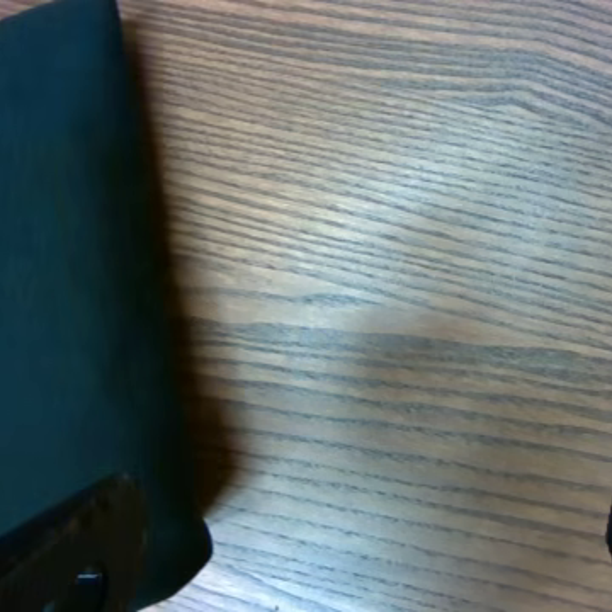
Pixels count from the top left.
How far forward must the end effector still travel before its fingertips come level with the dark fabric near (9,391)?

4 inches

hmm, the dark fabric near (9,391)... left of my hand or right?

left

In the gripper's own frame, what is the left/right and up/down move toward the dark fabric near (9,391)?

left: 5 inches and down: 2 inches

